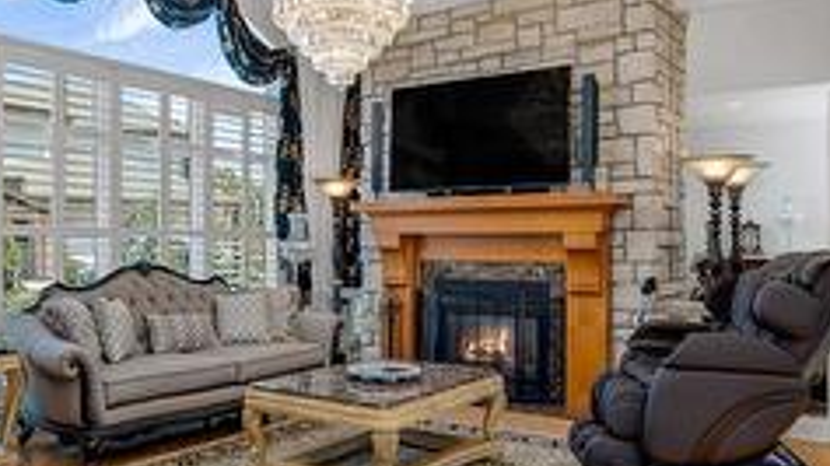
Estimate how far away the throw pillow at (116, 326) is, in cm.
483.6
